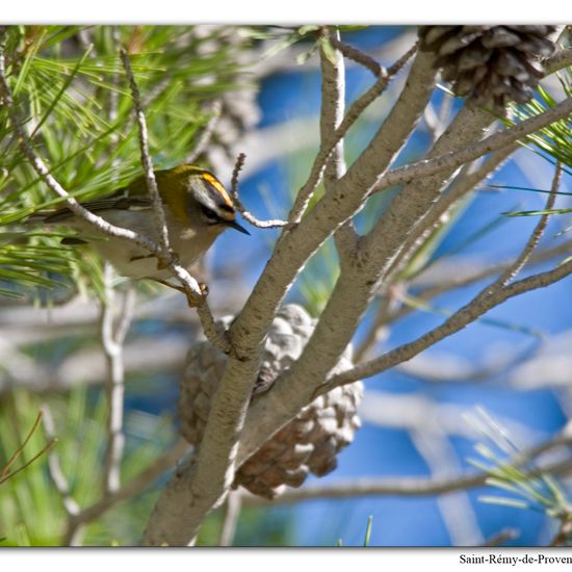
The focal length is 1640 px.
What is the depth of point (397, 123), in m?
0.545
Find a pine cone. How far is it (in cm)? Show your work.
Position in the image: (297, 434)
Opposite edges: (198, 344), (335, 461)
Span in pixels = √((335 - 198)² + (461 - 344)²) = 180 px
True span ≈ 7.2 cm
Distance from the camera = focal length · true span / span in pixels = 1640 · 7.2 / 180 = 65.6 cm
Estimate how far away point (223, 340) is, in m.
0.586
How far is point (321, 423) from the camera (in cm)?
65.4
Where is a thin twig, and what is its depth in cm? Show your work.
Position in the image: (114, 377)
Opposite edges: (110, 266), (112, 491)
Span in pixels = √((112 - 110)² + (491 - 266)²) = 225 px
True span ≈ 9.7 cm
Distance from the camera = focal length · true span / span in pixels = 1640 · 9.7 / 225 = 70.7 cm
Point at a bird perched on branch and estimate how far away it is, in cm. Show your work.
Position in the image: (135, 213)
Opposite edges: (29, 219), (233, 207)
Span in pixels = √((233 - 29)² + (219 - 207)²) = 204 px
True span ≈ 8.7 cm
Distance from the camera = focal length · true span / span in pixels = 1640 · 8.7 / 204 = 69.9 cm
